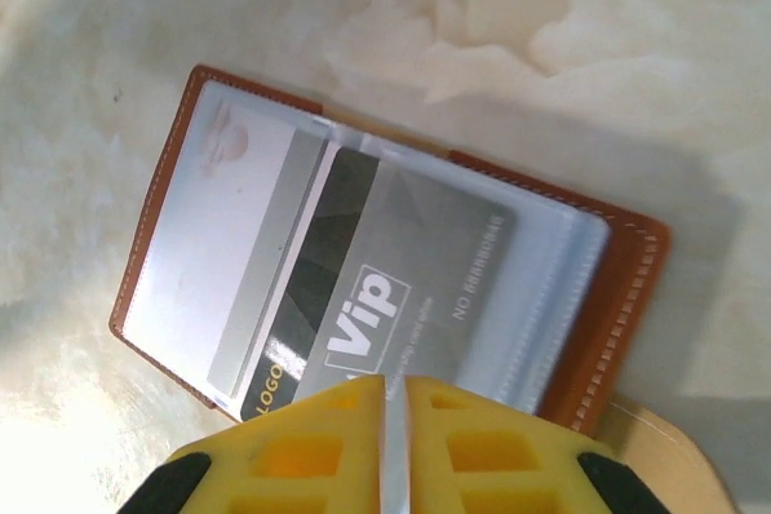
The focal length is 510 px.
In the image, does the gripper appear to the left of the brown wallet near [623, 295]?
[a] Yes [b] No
a
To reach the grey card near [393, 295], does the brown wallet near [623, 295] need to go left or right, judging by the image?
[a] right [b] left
b
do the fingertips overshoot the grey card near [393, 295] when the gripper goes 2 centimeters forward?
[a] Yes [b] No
b
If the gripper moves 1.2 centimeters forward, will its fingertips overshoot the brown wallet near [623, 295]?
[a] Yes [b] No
b
